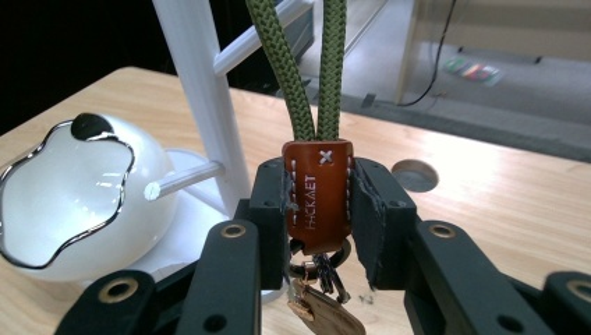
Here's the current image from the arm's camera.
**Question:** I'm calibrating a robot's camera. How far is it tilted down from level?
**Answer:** about 45°

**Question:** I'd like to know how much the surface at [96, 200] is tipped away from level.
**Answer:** about 48°

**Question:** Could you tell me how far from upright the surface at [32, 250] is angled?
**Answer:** about 26°

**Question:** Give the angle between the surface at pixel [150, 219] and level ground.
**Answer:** about 90°

